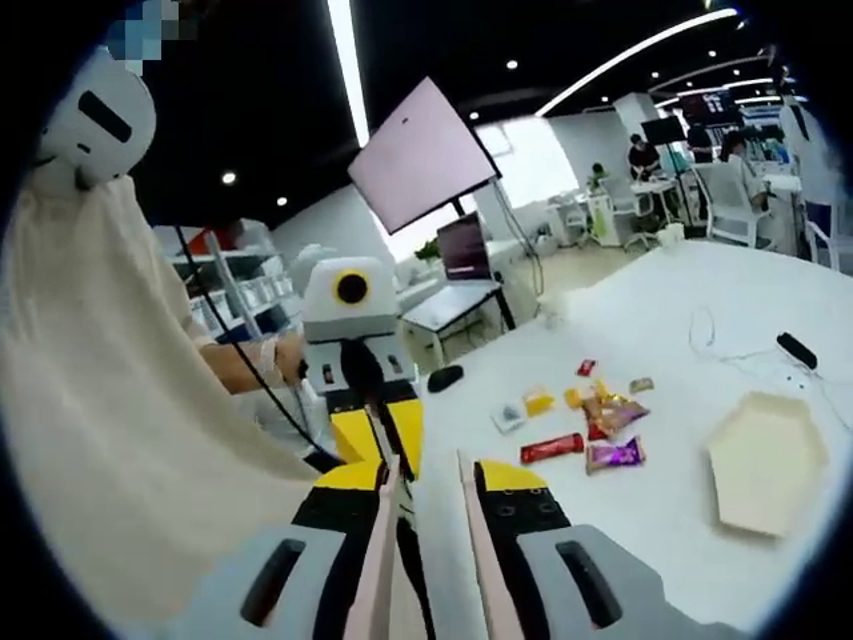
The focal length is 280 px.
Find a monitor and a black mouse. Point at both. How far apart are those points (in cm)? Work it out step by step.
Monitor: pixel (421, 160), depth ≈ 74.0 cm
Black mouse: pixel (445, 376), depth ≈ 69.0 cm
Difference in the image plane ≈ 62.7 cm
Depth difference = 74.0 - 69.0 = 5.0 cm
Total distance = sqrt(difference in the image plane^2 + depth difference^2) = sqrt(62.7^2 + 5.0^2) = 62.9 cm
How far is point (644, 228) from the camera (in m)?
2.92
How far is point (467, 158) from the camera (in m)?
0.64
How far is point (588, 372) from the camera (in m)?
0.47
